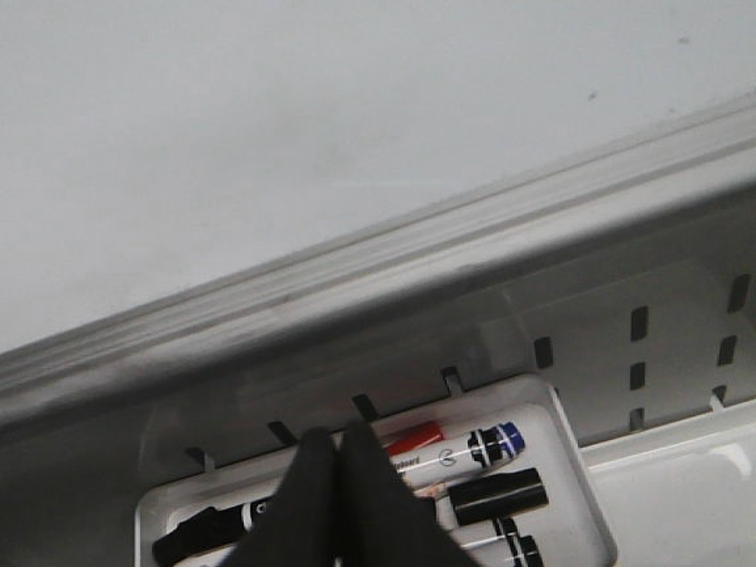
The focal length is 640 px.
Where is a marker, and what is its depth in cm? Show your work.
Position in the image: (481, 451)
Opposite edges: (453, 438), (464, 473)
Span in the image = sqrt((464 - 453)^2 + (473 - 438)^2) = 37 px
True span ≈ 1.5 cm
Depth = focal length * true span / span in the image = 640 * 1.5 / 37 = 25.9 cm
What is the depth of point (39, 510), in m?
0.31
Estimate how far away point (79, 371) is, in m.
0.17
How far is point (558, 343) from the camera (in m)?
0.27
